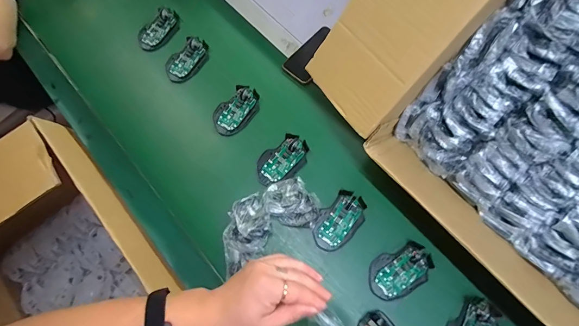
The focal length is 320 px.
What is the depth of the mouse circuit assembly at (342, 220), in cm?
57.9
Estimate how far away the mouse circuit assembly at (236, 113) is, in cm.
66.2
